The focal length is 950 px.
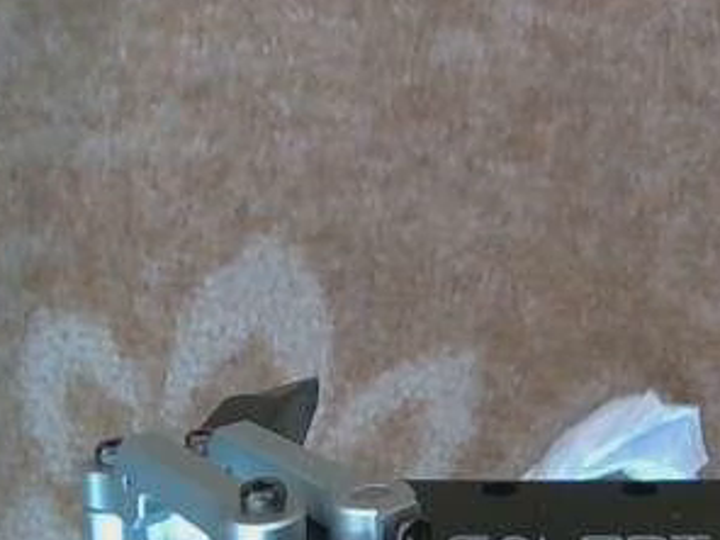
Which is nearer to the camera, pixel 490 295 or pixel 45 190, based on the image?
pixel 490 295

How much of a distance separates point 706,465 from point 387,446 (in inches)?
3.11

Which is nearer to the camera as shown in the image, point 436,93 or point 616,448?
point 616,448

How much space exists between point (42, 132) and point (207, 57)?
5.1 centimetres

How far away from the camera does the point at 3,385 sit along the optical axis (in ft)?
0.878

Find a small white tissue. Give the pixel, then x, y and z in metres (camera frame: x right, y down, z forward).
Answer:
[628, 436], at (0.062, 0.039, 0.219)

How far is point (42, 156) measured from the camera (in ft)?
0.922

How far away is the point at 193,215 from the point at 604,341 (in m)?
0.116

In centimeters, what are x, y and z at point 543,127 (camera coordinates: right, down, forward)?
(5.0, -3.9, 25.5)

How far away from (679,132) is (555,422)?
0.084 m

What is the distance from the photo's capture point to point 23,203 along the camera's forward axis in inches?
10.97

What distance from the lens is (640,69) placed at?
253 mm

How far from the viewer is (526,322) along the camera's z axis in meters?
0.245

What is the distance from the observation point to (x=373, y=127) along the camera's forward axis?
0.264m

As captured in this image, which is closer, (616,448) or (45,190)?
(616,448)

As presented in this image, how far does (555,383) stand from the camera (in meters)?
0.240

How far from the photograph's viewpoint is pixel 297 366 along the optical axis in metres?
0.254

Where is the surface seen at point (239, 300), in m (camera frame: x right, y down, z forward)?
(-0.031, 0.008, 0.261)
